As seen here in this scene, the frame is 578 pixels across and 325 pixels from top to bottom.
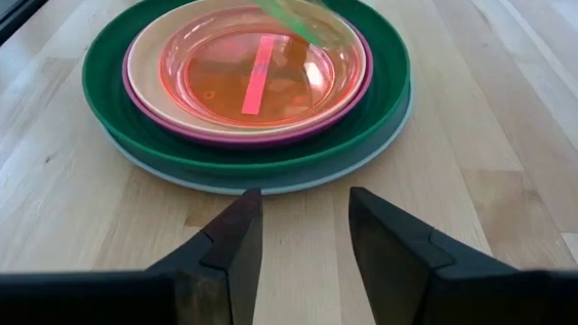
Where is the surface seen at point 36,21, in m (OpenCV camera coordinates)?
(-0.279, -0.156, 0.352)

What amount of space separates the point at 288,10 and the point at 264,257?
0.692ft

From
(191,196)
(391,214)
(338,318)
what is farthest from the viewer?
(191,196)

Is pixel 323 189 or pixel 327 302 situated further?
pixel 323 189

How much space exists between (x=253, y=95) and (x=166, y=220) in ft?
0.360

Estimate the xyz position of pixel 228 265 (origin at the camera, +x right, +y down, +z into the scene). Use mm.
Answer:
(-11, 19, 62)

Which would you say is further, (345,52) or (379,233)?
(345,52)

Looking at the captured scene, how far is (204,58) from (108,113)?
9.2 cm

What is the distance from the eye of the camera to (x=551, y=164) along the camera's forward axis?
0.245m

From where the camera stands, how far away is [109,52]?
0.256 m

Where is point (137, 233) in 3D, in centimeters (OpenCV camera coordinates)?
(-9.2, 4.3, 19.9)

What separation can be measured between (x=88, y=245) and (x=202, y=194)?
72 millimetres

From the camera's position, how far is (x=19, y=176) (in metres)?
0.221

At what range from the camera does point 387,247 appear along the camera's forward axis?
0.078 m

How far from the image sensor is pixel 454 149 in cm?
25.2

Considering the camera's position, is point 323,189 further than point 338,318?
Yes

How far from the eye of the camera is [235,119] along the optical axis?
0.758ft

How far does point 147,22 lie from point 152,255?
20.7cm

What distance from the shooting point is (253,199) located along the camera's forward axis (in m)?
0.096

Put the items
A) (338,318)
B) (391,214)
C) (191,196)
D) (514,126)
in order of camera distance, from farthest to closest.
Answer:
1. (514,126)
2. (191,196)
3. (338,318)
4. (391,214)

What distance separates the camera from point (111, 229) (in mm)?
200

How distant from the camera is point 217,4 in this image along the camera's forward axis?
0.296 meters

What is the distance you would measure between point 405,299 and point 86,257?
18.4cm
